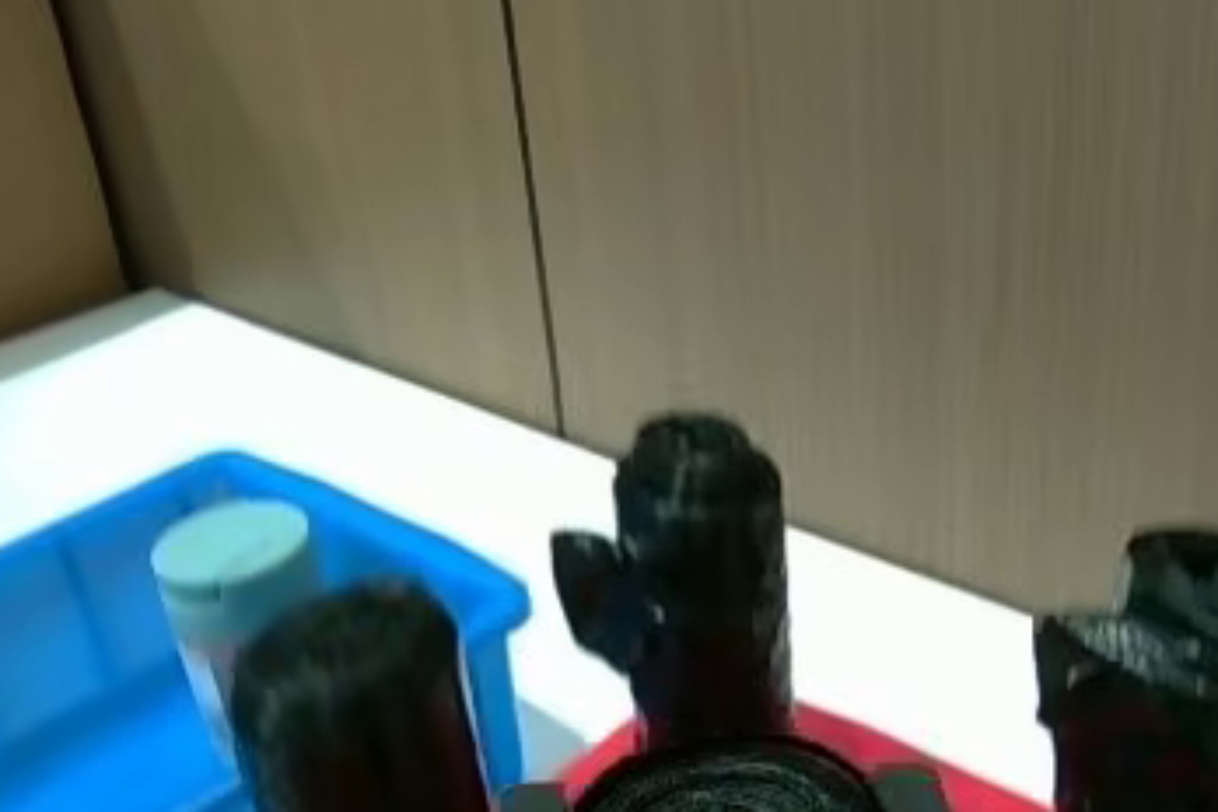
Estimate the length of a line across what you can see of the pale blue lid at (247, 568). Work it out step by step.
Real size ≈ 4.6 cm
Edge pixels: (162, 595), (310, 550)
Size in the image = sqrt((310 - 162)^2 + (595 - 550)^2) = 155 px
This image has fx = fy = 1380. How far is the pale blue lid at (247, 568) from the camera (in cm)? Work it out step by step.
Distance from the camera = focal length * real size / size in the image = 1380 * 4.6 / 155 = 41.0 cm
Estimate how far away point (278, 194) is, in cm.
76.5
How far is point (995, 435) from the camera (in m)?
0.50
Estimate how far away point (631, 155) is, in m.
0.57
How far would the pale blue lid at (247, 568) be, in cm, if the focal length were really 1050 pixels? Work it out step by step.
Distance from the camera = focal length * real size / size in the image = 1050 * 4.6 / 155 = 31.2 cm
